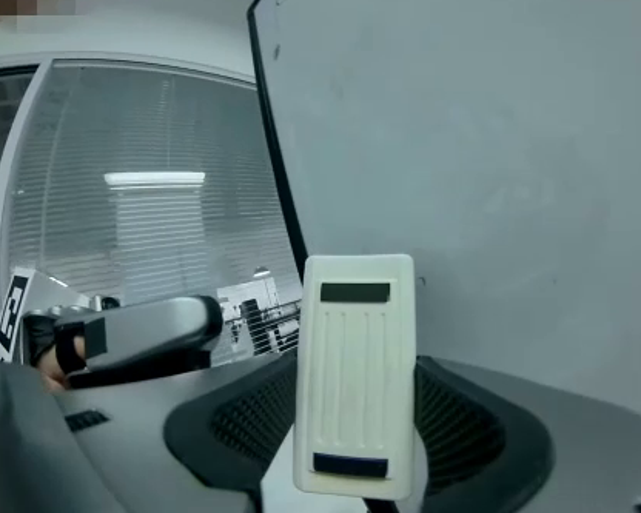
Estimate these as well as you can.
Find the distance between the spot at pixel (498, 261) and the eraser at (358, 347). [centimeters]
9.2 cm

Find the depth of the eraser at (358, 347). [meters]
0.092 m

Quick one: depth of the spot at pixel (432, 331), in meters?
0.144 m

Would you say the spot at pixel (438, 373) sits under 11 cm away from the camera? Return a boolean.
true

